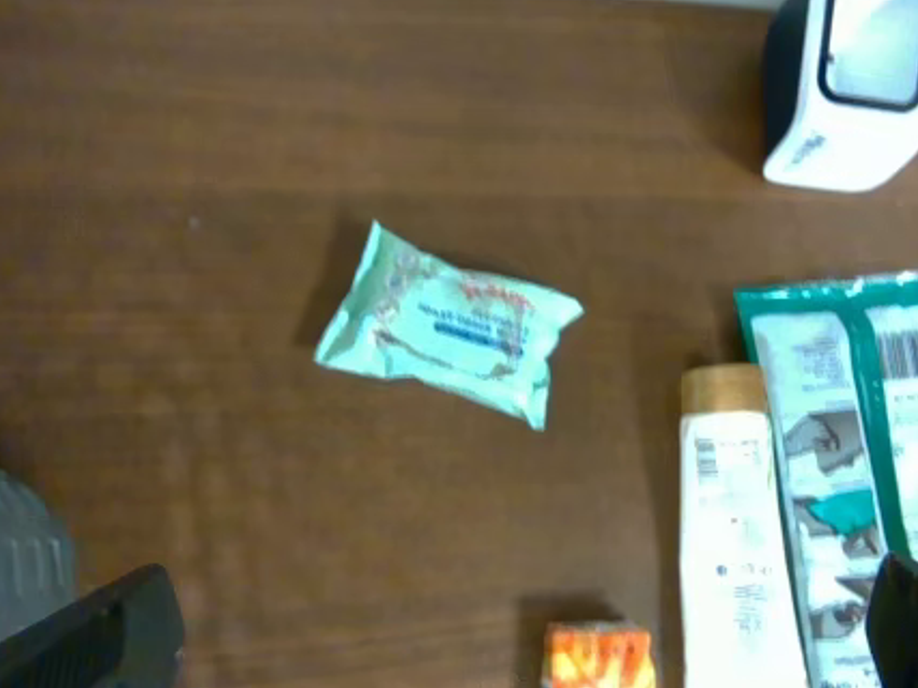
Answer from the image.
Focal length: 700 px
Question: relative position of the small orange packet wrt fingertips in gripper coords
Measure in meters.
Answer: 0.037 m right, then 0.233 m down, then 0.179 m forward

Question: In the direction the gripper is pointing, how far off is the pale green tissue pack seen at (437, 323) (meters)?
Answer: 0.266 m

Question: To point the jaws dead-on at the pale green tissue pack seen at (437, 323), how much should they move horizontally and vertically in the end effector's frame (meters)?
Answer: 0.049 m left, then 0.075 m down

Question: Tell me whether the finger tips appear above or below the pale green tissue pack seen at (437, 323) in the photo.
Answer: below

